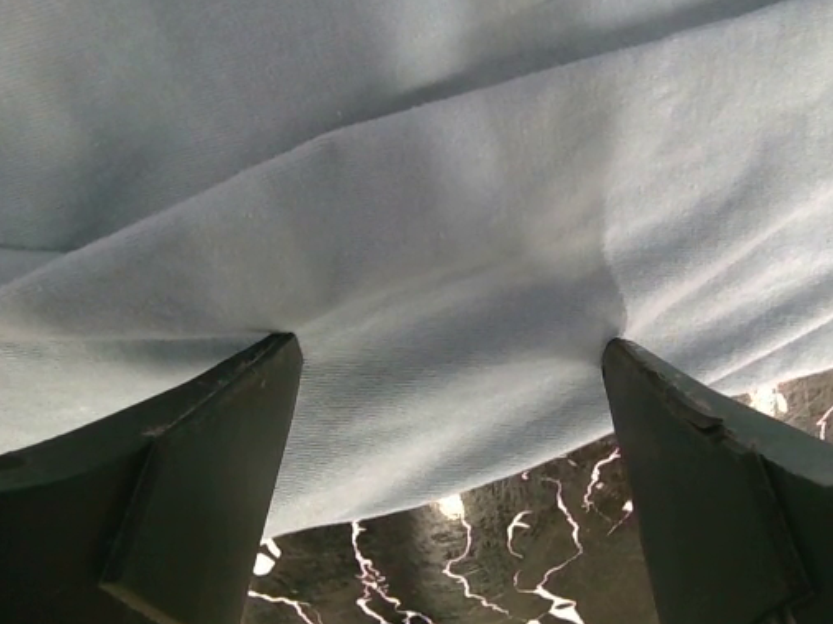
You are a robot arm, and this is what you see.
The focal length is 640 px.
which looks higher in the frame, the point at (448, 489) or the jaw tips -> the jaw tips
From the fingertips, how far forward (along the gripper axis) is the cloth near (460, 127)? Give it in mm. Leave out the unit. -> 22
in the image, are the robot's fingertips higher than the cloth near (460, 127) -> no
